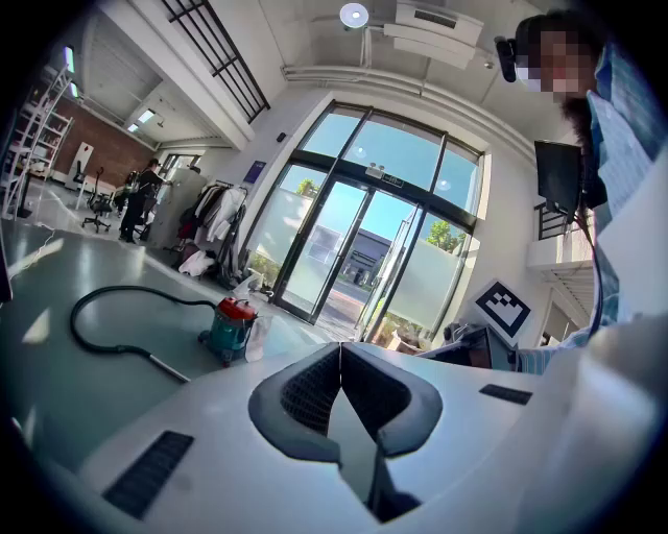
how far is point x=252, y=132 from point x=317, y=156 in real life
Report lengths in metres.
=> 1.59 m
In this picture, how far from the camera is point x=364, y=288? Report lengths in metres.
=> Point x=364, y=288 sits about 2.69 m away.
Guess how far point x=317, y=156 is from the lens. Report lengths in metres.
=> 2.53 m.
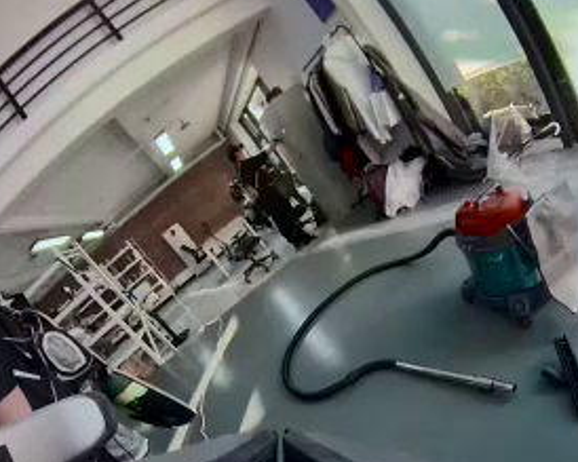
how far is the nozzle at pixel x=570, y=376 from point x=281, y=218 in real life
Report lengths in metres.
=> 3.85 m
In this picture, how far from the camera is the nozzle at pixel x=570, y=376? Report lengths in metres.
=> The nozzle at pixel x=570, y=376 sits about 0.68 m away.
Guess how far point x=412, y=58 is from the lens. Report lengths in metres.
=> 2.46 m.
